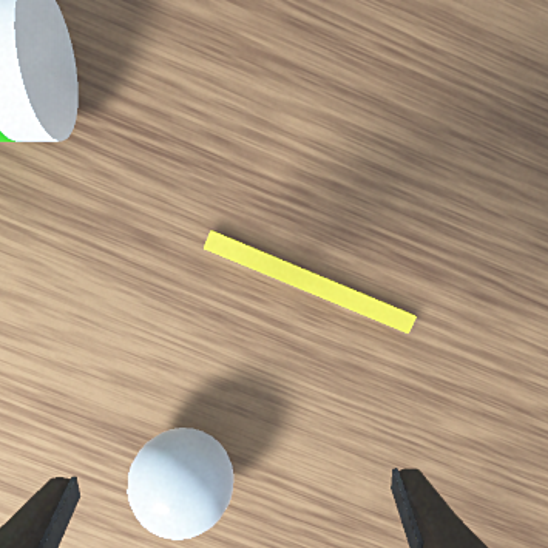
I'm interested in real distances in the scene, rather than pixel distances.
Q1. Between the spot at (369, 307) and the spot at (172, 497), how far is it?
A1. Approximately 10.8 cm

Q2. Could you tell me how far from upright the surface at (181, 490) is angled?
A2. Approximately 68°

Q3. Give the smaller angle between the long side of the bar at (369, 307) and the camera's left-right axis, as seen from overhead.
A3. Approximately 23°

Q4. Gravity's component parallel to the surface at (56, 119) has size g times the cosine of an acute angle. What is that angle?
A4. Approximately 0°

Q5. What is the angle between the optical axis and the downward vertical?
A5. Approximately 6°

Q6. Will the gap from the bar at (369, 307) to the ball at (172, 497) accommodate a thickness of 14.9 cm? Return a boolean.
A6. False

